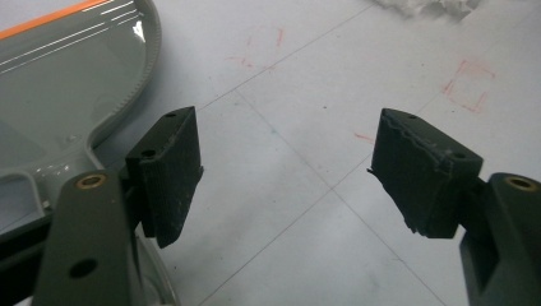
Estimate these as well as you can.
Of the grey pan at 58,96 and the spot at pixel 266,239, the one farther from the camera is the grey pan at 58,96.
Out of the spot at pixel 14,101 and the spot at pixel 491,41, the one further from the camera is the spot at pixel 491,41.
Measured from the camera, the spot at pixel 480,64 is 8.2 in away.
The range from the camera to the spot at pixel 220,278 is 5.4 in.
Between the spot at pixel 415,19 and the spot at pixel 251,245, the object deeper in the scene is the spot at pixel 415,19.
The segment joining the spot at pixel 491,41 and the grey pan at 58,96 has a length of 12.7 in.
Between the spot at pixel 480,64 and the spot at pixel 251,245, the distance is 8.4 in.
